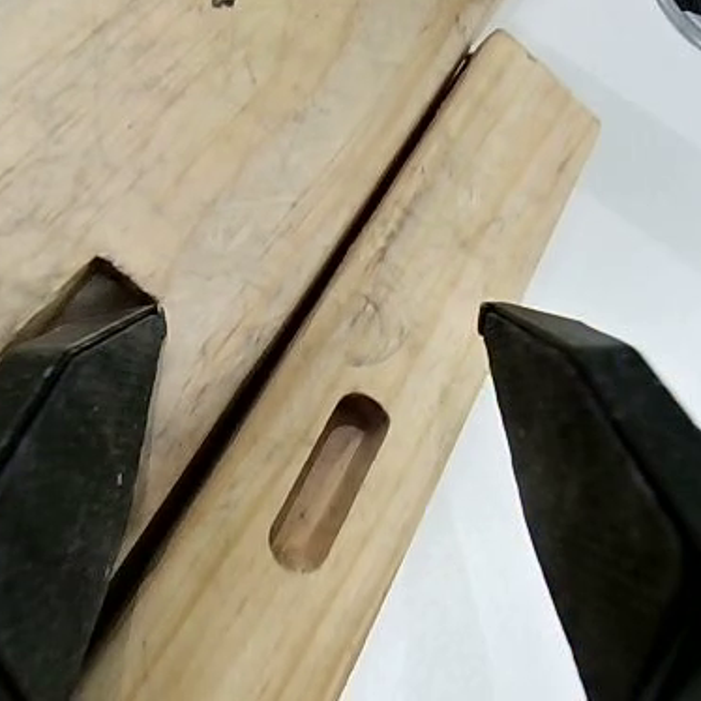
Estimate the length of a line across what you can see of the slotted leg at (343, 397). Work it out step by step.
Actual size ≈ 3.6 cm
Edge pixels: (281, 359), (444, 460)
Size in the image = sqrt((444 - 281)^2 + (460 - 359)^2) = 192 px
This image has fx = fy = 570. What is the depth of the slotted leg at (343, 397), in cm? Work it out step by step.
Distance from the camera = focal length * actual size / size in the image = 570 * 3.6 / 192 = 10.7 cm
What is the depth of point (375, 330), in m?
0.111
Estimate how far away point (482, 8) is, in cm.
14.1
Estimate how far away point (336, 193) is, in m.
0.116
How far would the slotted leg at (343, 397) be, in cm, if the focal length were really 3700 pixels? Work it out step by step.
Distance from the camera = focal length * actual size / size in the image = 3700 * 3.6 / 192 = 69.4 cm
